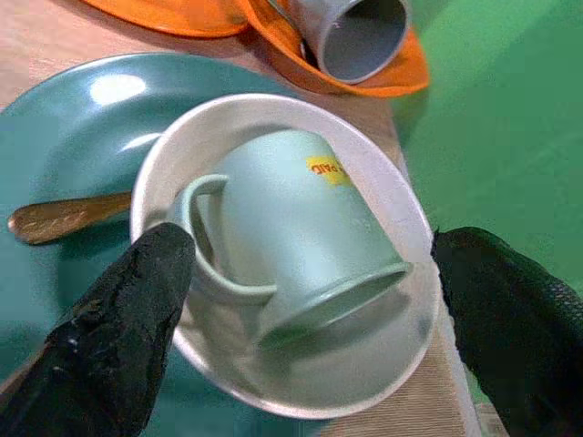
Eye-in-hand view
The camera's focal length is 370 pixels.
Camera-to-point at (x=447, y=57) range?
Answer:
about 29.0 cm
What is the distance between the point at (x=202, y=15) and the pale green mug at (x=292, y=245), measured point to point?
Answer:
about 22.3 cm
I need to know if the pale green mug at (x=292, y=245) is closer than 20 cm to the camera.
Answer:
yes
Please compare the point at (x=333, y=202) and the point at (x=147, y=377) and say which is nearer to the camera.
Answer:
the point at (x=147, y=377)
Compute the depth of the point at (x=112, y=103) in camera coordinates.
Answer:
about 19.6 cm
